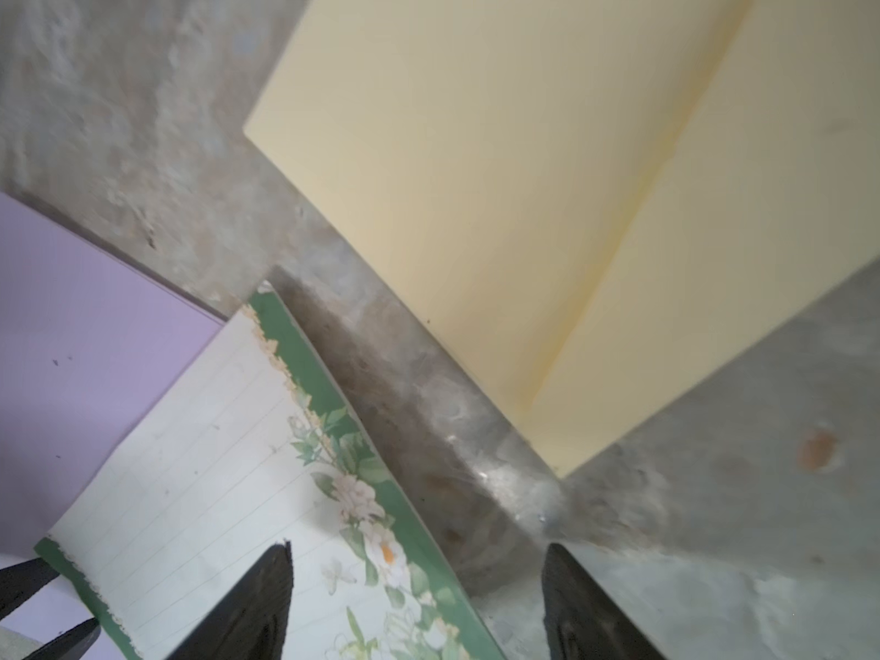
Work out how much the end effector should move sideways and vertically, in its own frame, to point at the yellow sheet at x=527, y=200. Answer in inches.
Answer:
right 1, up 3
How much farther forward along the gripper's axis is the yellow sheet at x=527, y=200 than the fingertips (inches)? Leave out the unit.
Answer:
1
